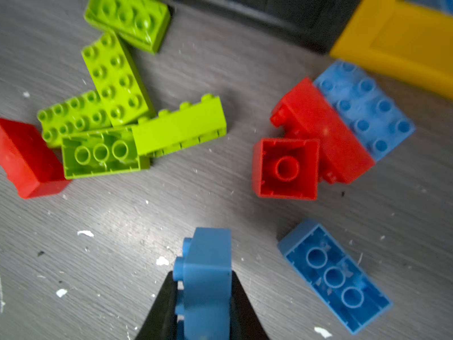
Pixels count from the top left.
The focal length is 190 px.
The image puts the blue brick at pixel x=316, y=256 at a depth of 0.13m.
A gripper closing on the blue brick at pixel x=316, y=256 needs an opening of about 0.03m.
